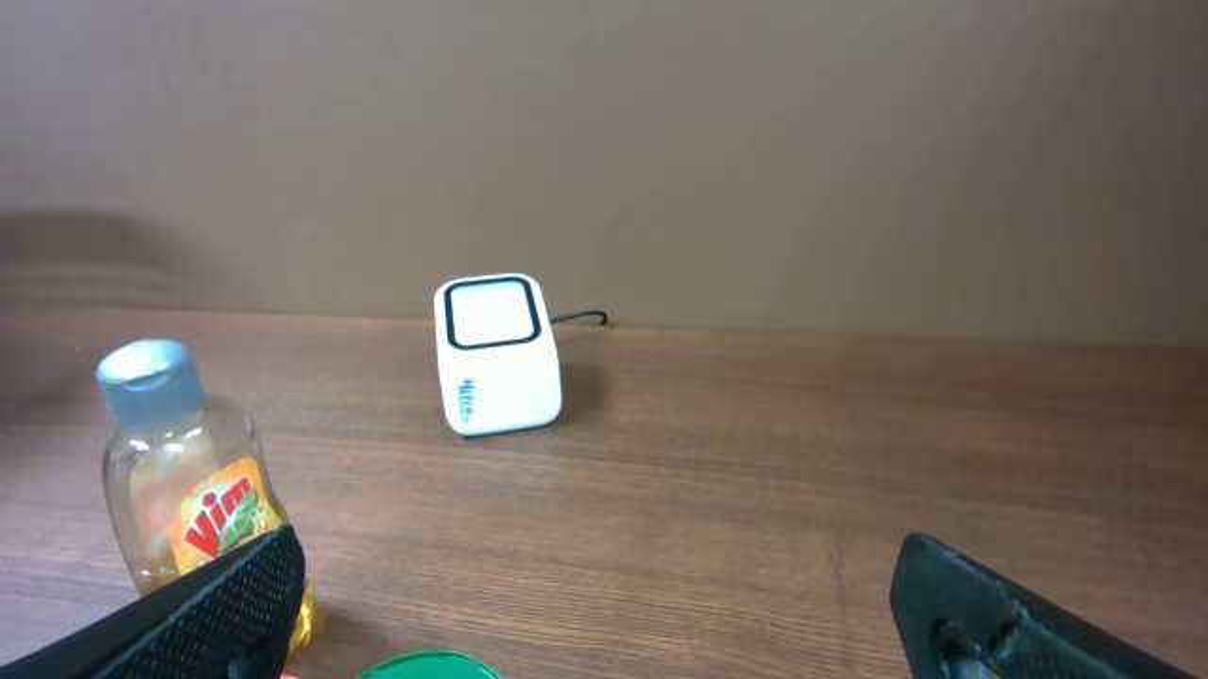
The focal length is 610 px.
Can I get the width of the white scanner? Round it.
~3 inches
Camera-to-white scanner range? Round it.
~18 inches
